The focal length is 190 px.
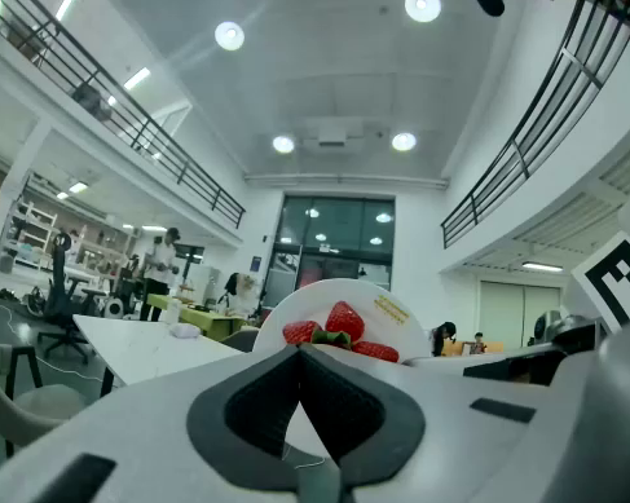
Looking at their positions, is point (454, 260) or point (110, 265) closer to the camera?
point (110, 265)

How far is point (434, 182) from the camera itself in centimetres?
507.8

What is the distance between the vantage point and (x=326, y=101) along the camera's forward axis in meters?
4.008

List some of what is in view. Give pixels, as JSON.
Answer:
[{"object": "plate", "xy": [397, 304]}]

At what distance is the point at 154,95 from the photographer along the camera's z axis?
3544 mm

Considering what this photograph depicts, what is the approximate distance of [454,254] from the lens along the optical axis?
13.622 feet

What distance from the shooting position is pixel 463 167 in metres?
4.113

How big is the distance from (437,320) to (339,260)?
3.043 meters

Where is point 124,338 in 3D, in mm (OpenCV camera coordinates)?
(-834, 399, 598)

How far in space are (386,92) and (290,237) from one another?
181.87 inches

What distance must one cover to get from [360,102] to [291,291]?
5203mm

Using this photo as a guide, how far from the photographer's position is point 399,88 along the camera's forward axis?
3416 mm

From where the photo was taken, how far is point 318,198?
628.6 centimetres

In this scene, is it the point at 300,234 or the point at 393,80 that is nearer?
the point at 393,80

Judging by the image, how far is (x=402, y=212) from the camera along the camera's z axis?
544.4 centimetres

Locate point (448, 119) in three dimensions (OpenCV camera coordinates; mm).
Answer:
(3257, -3094, 3738)

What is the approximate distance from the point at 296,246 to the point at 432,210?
4.128 m

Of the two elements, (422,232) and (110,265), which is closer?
(110,265)
